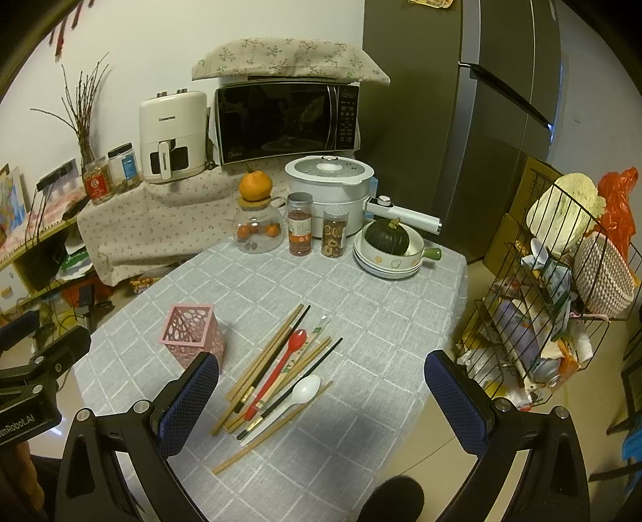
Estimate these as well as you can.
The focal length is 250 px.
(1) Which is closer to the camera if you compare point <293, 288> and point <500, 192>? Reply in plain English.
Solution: Point <293, 288> sits closer.
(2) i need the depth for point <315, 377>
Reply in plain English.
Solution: 35.6 cm.
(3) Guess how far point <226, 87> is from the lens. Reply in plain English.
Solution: Point <226, 87> sits about 47.3 cm away.
